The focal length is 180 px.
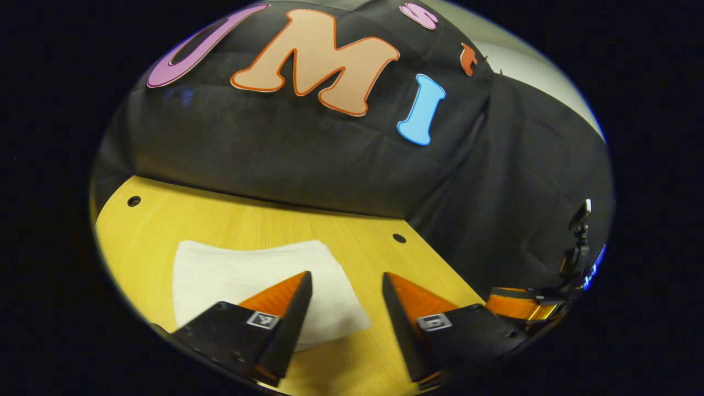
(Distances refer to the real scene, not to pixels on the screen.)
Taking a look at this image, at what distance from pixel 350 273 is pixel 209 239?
1.031ft

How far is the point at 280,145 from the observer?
0.339 m

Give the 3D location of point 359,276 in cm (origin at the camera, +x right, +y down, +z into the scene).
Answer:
(1.8, 18.8, 35.5)

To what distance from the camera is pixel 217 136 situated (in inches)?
10.50

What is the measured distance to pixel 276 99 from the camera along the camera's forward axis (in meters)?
0.269

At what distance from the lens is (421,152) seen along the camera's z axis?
47.8 centimetres

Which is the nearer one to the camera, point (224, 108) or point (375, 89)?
point (224, 108)

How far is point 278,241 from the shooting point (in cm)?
35.6

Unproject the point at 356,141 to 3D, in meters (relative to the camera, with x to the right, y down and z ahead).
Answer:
(0.012, -0.164, 0.395)

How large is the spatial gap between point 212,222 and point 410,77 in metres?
0.624

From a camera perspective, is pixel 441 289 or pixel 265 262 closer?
pixel 265 262

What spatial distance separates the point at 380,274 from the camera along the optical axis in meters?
0.381

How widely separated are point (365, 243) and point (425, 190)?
30.3cm

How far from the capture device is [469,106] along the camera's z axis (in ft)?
1.403

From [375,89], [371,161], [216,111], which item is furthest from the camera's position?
[371,161]

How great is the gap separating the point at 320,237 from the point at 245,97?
40.4 cm

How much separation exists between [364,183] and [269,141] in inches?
10.99

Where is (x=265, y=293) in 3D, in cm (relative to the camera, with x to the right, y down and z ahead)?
(-6.0, 7.4, 9.7)

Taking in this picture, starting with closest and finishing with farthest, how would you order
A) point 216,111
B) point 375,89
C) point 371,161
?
1. point 216,111
2. point 375,89
3. point 371,161

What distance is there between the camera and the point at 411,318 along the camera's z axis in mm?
75

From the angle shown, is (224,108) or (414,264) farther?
(414,264)

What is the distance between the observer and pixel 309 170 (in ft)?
1.331

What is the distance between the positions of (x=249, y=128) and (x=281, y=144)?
0.083 m
